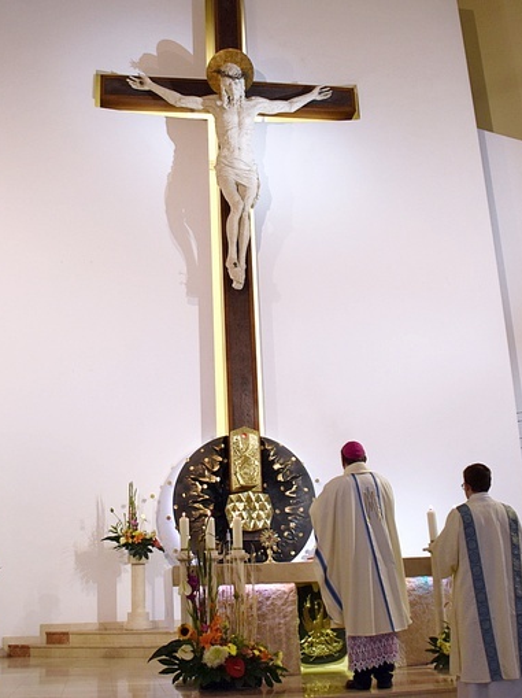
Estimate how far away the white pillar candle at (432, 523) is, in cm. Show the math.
Edges: (430, 507), (434, 540)
Actual span ≈ 20.0 cm
Span in the image = √((434 - 430)² + (540 - 507)²) = 33 px
Focal length ≈ 890 px
Distance from the camera = focal length × actual span / span in the image = 890 × 20.0 / 33 = 539.4 cm
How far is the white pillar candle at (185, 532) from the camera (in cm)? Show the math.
Edges: (184, 513), (184, 551)
Actual span ≈ 23.6 cm
Span in the image = 551 - 513 = 38 px
Distance from the camera = focal length × actual span / span in the image = 890 × 23.6 / 38 = 552.7 cm
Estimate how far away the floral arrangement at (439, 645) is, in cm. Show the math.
Edges: (446, 623), (446, 672)
Actual span ≈ 28.0 cm
Span in the image = 672 - 623 = 49 px
Distance from the camera = focal length × actual span / span in the image = 890 × 28.0 / 49 = 508.6 cm
